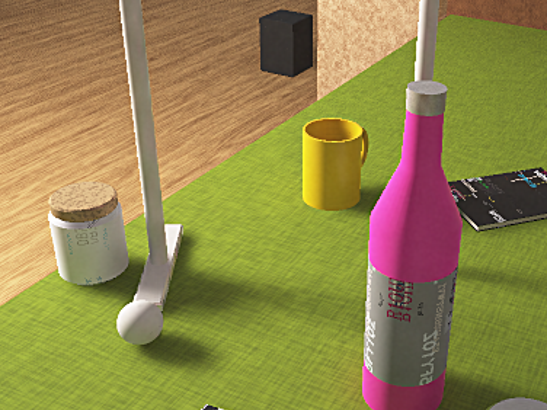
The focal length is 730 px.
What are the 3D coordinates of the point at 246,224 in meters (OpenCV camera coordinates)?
(-0.032, 0.025, 0.950)

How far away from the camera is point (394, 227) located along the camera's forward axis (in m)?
0.561

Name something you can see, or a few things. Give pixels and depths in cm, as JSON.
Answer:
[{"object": "bottle", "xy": [412, 269], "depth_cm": 56.7}]

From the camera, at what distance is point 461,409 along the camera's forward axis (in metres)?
0.653

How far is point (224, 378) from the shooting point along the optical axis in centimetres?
70.8

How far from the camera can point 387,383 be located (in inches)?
24.88

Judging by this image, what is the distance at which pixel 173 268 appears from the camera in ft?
2.844

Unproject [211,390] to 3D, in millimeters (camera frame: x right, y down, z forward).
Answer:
(-54, 170, 695)

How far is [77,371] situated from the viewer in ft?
2.390

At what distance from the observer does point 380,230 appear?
57.1 centimetres

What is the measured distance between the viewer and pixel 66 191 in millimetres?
836
